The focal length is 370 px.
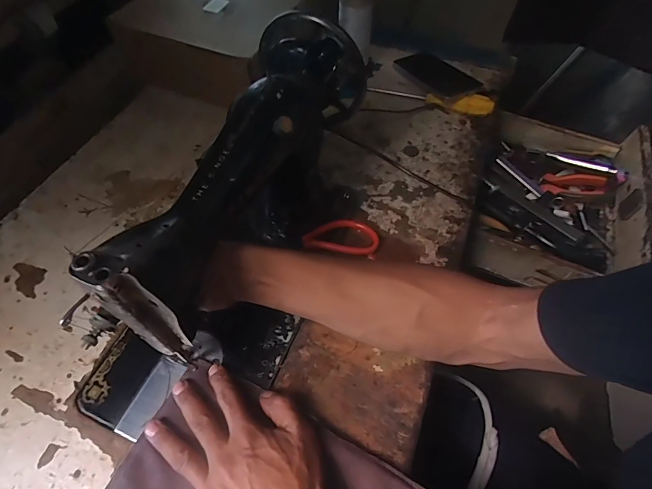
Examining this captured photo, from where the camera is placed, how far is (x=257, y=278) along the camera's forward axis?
0.333 m

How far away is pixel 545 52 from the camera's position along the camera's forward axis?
1103mm

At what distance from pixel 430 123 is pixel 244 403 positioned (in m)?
0.504

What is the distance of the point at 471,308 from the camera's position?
12.77 inches

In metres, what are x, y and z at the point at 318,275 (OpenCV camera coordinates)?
(-0.007, 0.028, 0.336)

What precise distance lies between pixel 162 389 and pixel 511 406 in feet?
1.637

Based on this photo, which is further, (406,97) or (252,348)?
(406,97)

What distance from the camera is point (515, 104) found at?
1357 millimetres

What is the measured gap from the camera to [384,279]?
33.2 cm

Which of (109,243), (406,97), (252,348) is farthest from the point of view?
(406,97)

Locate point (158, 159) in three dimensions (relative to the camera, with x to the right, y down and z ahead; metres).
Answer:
(-0.252, -0.127, 0.552)

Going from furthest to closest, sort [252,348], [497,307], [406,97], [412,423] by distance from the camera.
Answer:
[406,97] > [252,348] > [412,423] > [497,307]

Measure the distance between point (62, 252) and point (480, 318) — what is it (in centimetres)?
48.6

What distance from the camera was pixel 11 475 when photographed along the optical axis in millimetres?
332

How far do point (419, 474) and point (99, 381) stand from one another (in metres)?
0.417

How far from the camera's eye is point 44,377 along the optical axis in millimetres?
380

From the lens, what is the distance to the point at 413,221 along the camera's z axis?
1.624 ft

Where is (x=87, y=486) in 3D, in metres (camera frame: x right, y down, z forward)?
(-0.214, 0.218, 0.329)

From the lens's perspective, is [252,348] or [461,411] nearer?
[252,348]

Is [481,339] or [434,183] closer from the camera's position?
[481,339]

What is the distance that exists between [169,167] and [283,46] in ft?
0.865

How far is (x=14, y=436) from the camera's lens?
349mm

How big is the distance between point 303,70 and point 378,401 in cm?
34.6
